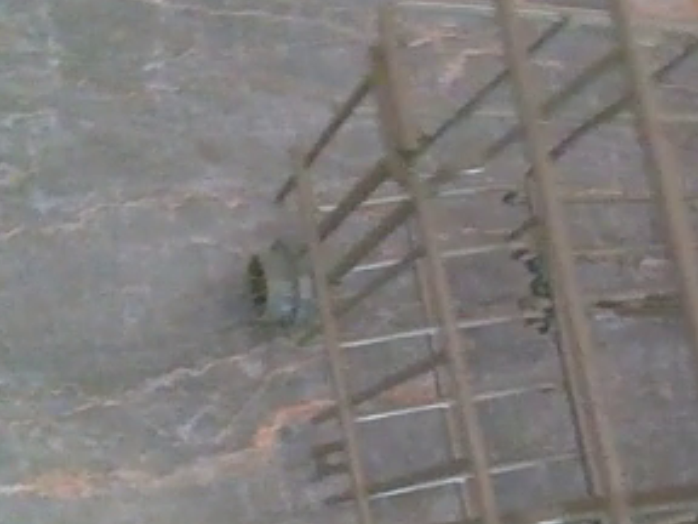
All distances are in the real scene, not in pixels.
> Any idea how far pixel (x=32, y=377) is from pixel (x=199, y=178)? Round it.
The distance is about 0.10 meters.
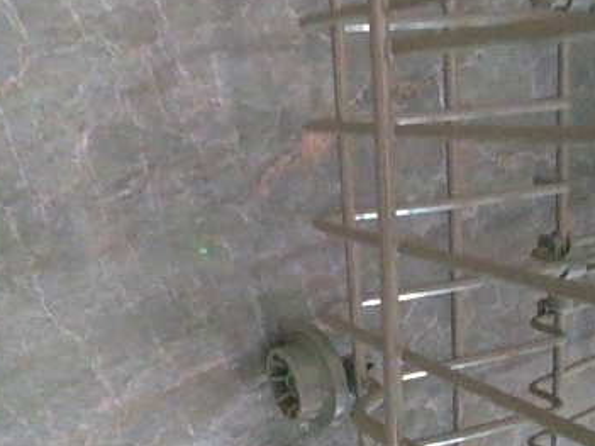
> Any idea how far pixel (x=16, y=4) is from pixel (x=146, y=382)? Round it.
The distance is about 0.12 meters.
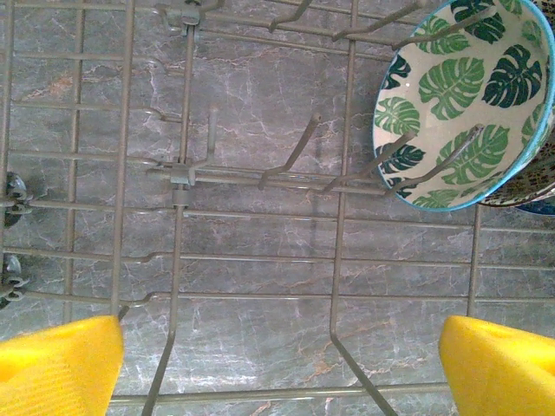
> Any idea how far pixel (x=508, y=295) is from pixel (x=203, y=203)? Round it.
The distance is about 0.28 meters.
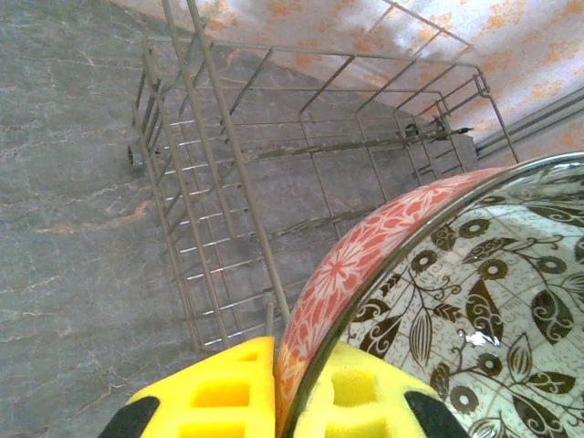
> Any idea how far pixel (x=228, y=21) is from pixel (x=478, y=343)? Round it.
The distance is about 0.51 meters.
